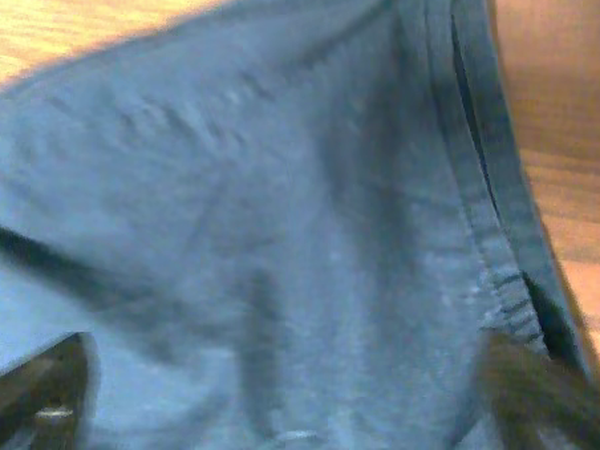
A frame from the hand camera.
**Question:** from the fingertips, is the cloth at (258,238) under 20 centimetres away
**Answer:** Yes

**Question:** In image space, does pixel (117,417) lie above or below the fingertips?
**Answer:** Below

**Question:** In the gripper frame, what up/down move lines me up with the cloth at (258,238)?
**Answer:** Down 2.9 centimetres

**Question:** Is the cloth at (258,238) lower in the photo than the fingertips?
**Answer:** No

